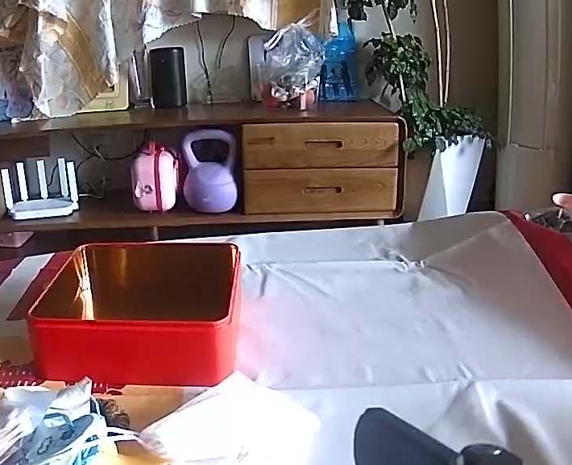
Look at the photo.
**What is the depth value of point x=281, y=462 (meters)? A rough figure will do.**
around 0.41 m

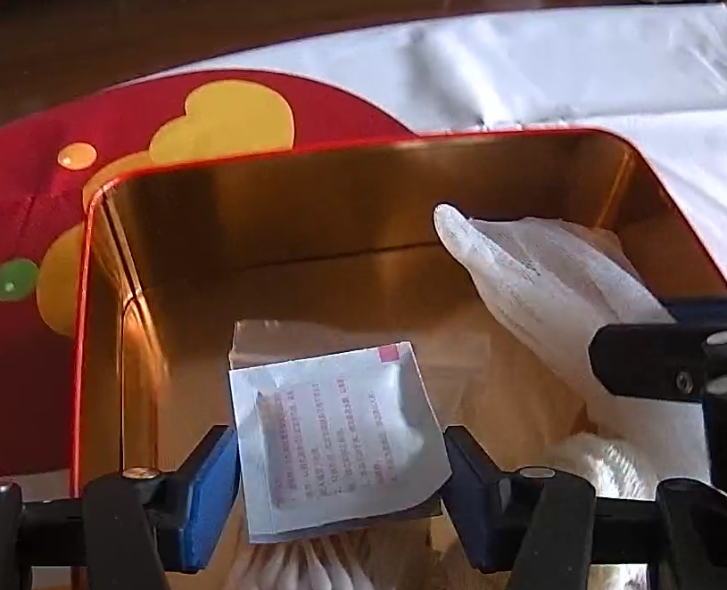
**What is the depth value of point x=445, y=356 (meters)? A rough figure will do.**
around 0.23 m

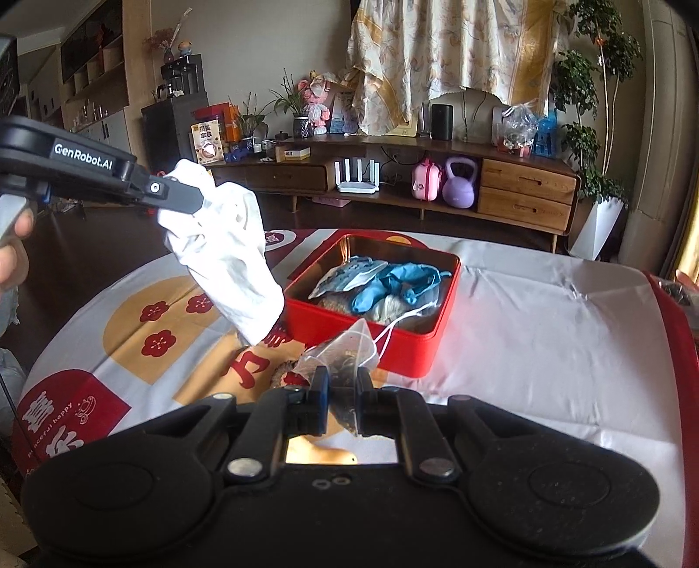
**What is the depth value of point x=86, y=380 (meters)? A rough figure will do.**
around 0.34 m

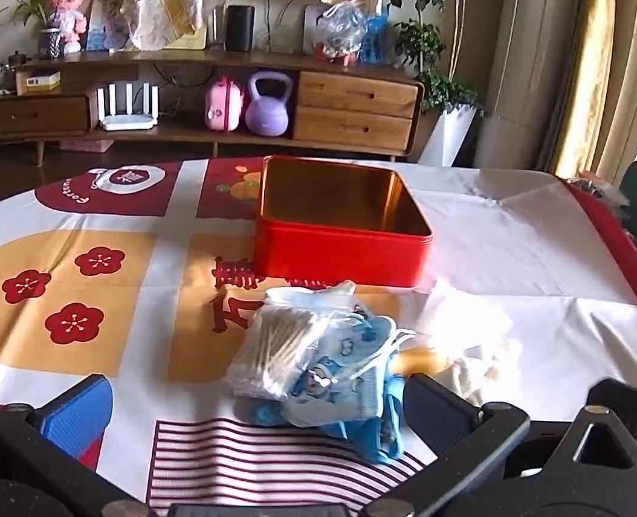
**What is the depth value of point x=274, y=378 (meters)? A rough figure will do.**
around 0.30 m

